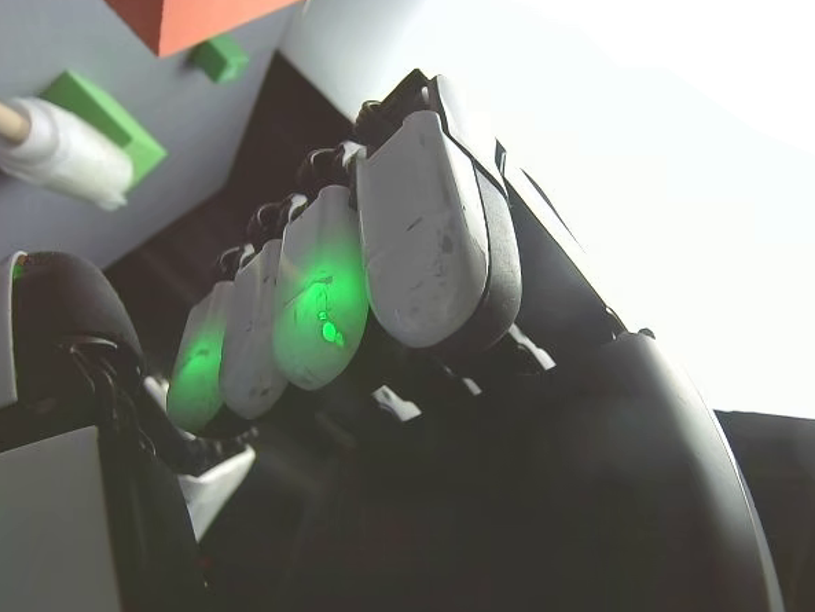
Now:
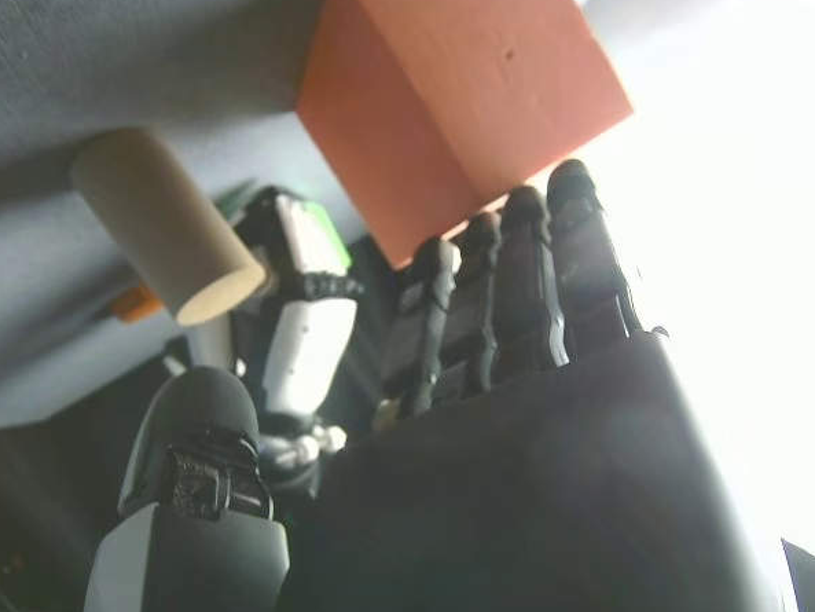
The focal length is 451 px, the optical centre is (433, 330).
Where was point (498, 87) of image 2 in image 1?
out of view
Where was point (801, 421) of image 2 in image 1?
[677, 280]
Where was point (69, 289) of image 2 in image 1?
out of view
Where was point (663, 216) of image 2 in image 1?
[510, 96]
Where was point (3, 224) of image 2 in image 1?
out of view
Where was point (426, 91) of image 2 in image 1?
out of view
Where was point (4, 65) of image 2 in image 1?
out of view
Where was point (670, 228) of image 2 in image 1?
[520, 108]
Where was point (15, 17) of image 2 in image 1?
out of view
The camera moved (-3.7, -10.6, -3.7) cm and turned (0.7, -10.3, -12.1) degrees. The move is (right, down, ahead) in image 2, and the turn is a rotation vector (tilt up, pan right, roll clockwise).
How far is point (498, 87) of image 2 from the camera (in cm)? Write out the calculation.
Match in image 1: out of view, so can't triangulate
Depth ≈ 17.7 cm
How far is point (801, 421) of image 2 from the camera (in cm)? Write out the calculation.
Match in image 1: (677, 280)
Lens distortion: small
With the camera's turn undone = (677, 280) rotated by (-0.7, 10.3, 12.1) degrees = (799, 348)
Shift in y = 348 - 421 = -73 px
Pixels from centre = 348 - 330 = 18 px
Depth = (focal length · move down - pixels from centre · move ahead) / shift = (451 · (-10.6) - 18 · (-3.7)) / (-73) = (-4780.6 - (-66.6)) / (-73) = -4714 / (-73) = 64.6 cm
